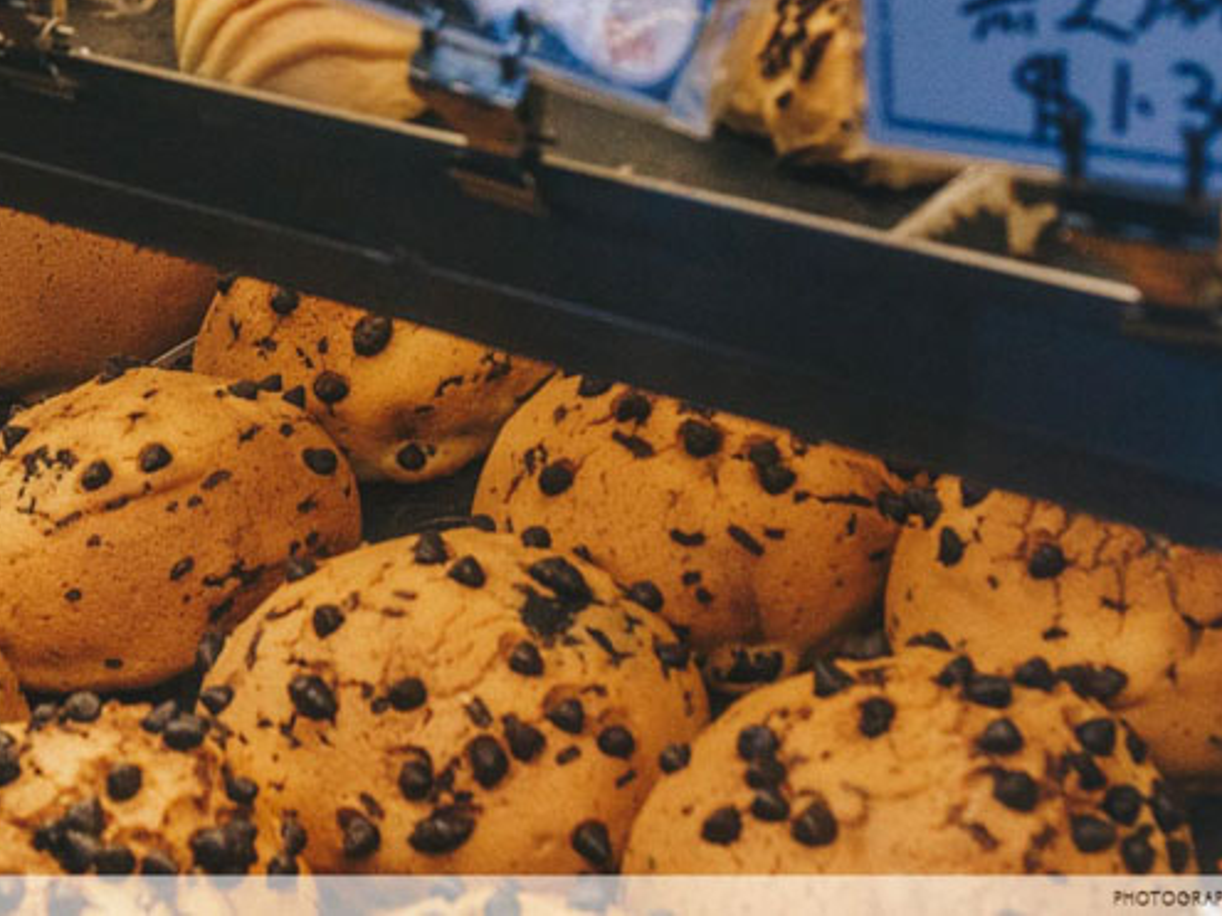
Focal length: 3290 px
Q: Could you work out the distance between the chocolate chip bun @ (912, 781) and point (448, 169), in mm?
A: 151 mm
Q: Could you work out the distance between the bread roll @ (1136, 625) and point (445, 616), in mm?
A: 140 mm
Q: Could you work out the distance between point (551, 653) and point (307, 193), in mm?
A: 128 mm
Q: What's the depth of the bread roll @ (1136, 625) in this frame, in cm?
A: 66.6 cm
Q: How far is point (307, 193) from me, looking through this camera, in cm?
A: 61.1 cm
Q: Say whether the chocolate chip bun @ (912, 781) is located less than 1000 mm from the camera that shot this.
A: Yes
